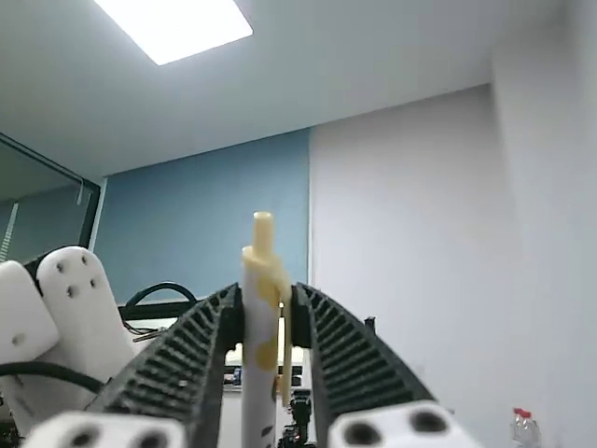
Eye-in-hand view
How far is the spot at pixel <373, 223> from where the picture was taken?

Close to 209 cm.

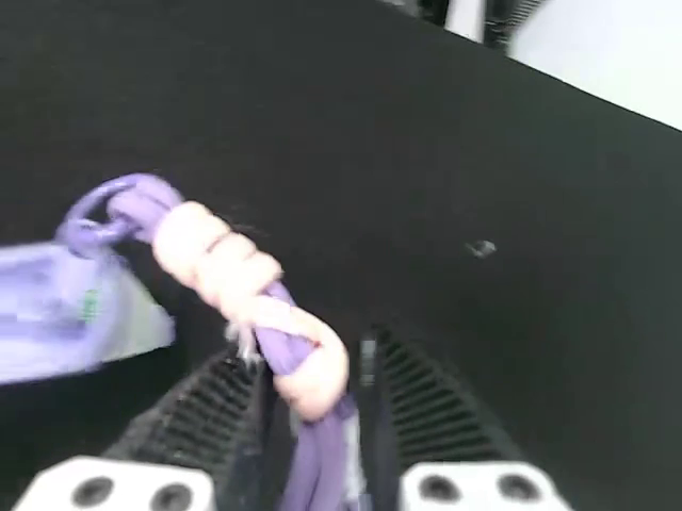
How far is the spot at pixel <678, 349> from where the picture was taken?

Close to 40 cm.

